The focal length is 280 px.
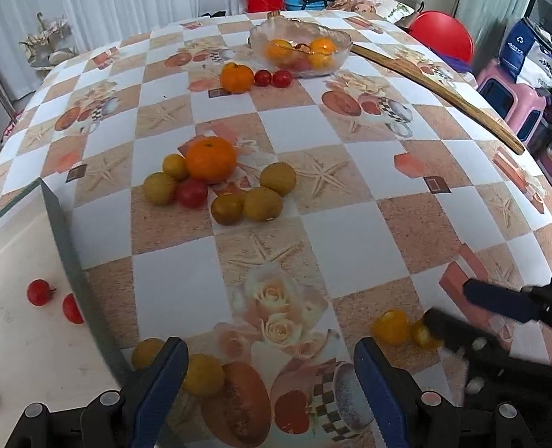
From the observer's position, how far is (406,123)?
0.920ft

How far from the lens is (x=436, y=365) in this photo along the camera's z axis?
0.493ft

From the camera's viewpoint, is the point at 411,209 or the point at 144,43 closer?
the point at 411,209

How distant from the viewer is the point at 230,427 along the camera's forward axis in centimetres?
13.0

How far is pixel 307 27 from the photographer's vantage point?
0.335 metres

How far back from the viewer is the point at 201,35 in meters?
0.407

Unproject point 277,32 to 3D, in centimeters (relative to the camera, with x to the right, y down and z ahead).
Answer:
(0.3, -26.9, 33.3)

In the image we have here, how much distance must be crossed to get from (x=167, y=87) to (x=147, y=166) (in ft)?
0.461

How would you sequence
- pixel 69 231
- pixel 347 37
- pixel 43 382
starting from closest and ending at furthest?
1. pixel 43 382
2. pixel 69 231
3. pixel 347 37

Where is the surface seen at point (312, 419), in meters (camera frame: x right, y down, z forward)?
(0.022, 0.111, 0.134)

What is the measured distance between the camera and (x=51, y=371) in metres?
0.131

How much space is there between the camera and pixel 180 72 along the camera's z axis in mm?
327

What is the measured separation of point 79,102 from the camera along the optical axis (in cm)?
30.7

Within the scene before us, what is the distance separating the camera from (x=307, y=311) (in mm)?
170

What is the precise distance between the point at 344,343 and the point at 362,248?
68mm

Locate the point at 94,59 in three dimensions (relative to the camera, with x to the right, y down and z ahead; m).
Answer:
(-0.330, -0.326, 0.389)

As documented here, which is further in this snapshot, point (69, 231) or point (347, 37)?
point (347, 37)

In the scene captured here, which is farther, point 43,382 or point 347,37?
point 347,37

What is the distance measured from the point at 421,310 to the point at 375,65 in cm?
35.2

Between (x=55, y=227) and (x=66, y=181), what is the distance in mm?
93

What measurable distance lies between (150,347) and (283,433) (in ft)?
0.299

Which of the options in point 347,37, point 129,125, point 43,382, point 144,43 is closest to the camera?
point 43,382

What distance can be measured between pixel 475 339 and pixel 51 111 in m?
0.523
